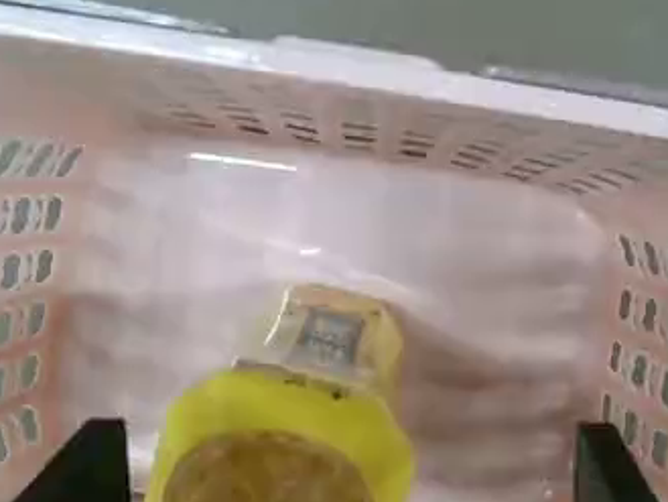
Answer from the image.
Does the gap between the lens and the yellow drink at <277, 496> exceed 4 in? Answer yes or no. Yes.
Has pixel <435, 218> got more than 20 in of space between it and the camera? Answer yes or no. No.
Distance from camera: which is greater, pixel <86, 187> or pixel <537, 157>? That's pixel <86, 187>.
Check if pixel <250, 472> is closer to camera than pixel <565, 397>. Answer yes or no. Yes.
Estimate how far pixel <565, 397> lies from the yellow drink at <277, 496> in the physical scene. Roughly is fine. Around 9 in, point to point.
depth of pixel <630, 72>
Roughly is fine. About 13 in from the camera.
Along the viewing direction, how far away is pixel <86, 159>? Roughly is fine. It's roughly 13 in from the lens.
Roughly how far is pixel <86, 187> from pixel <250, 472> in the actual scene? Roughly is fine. About 8 in apart.
